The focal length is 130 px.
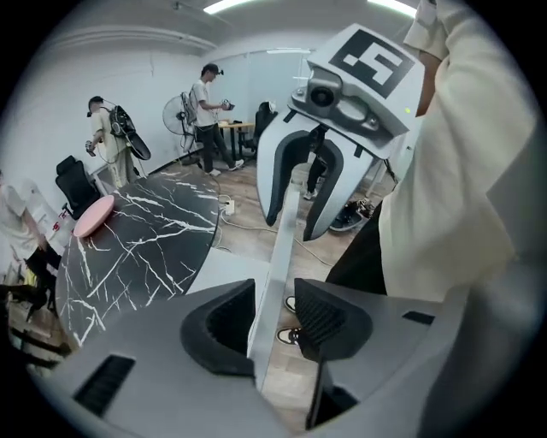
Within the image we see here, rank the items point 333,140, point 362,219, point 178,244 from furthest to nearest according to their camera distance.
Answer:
point 362,219 → point 178,244 → point 333,140

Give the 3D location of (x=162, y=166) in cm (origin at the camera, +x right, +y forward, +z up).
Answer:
(-242.6, 218.3, 111.6)

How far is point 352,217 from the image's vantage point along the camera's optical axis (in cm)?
132.9

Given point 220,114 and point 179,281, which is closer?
point 179,281

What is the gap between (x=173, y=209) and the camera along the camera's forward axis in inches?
14.27

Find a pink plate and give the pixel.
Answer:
[92, 216]

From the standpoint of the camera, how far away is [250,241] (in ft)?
3.735

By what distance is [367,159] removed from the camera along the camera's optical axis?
10.8 centimetres

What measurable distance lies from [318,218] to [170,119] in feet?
10.805

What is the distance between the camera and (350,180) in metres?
0.112

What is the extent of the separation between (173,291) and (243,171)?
2.211 metres

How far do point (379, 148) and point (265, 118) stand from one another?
86.90 inches

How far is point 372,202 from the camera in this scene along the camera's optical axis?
1.772 m

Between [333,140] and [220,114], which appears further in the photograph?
[220,114]

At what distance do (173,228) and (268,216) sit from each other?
1.081 ft

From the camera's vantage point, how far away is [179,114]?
1.792 meters

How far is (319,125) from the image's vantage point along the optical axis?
112 mm

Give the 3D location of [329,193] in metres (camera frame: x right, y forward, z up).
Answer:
(0.052, 0.116, 0.023)
